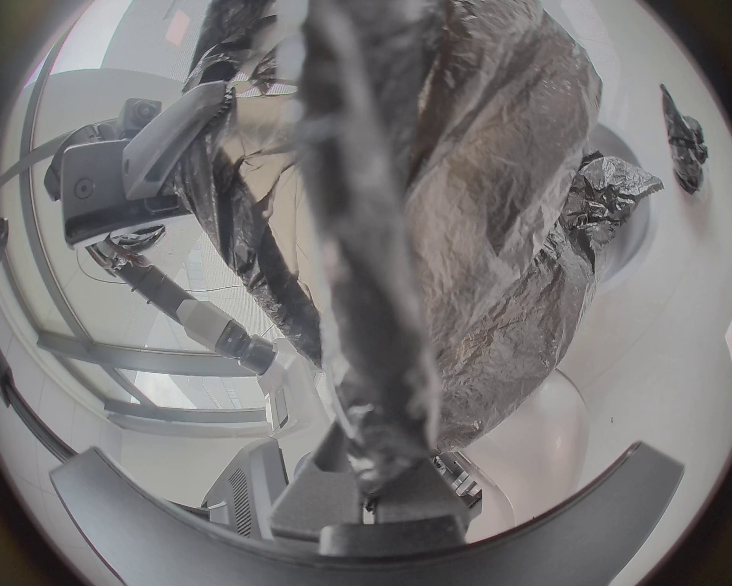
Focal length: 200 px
Give the depth of the spot at pixel x=255, y=354 relative to the camera.
Answer: 38.9 cm
